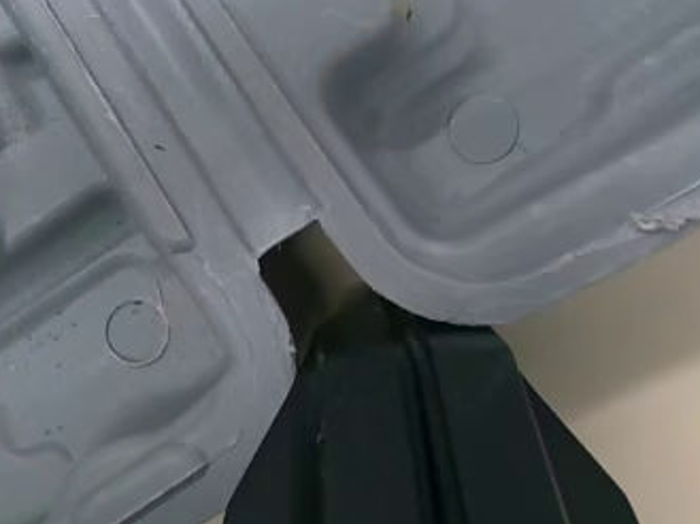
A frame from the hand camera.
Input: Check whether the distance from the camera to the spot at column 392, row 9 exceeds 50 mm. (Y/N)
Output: Y
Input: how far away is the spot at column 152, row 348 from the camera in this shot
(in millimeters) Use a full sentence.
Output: From the lens, the spot at column 152, row 348 is about 90 mm away.
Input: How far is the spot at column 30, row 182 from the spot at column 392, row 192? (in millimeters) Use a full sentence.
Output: The actual distance between the spot at column 30, row 182 and the spot at column 392, row 192 is close to 39 mm.
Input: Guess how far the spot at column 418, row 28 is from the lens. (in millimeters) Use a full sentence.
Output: The camera is separated from the spot at column 418, row 28 by 87 mm.
